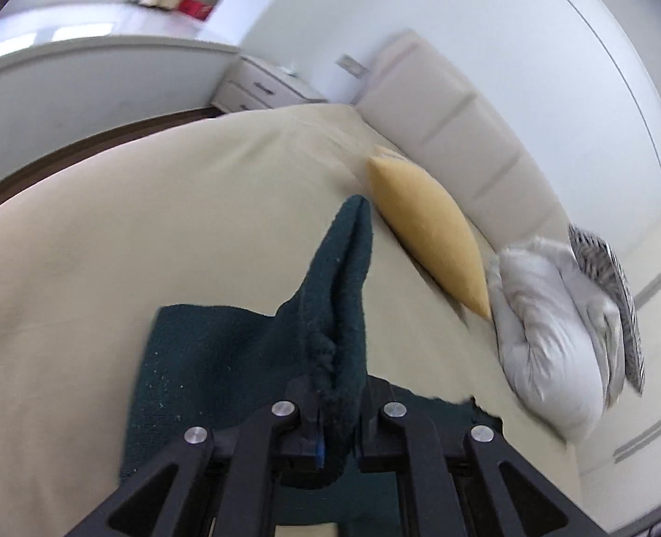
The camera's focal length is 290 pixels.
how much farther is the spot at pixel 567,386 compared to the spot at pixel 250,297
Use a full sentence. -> From the viewpoint, the spot at pixel 567,386 is farther than the spot at pixel 250,297 by approximately 8.5 inches.
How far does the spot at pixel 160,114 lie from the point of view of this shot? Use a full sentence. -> Seen from the camera, the spot at pixel 160,114 lies at a depth of 40.4 inches.
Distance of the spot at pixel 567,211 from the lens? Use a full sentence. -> In this image, the depth of the spot at pixel 567,211 is roughly 57.7 inches.
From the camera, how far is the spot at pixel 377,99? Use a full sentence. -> The camera sees the spot at pixel 377,99 at a depth of 59.2 inches.
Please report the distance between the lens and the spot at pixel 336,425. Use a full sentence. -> The estimated depth of the spot at pixel 336,425 from the camera is 3.0 inches.
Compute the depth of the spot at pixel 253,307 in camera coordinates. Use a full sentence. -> The spot at pixel 253,307 lies at roughly 9.4 inches from the camera.
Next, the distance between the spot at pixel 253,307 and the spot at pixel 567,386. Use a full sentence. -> A string stretched from the spot at pixel 253,307 to the spot at pixel 567,386 would measure 27.8 inches.
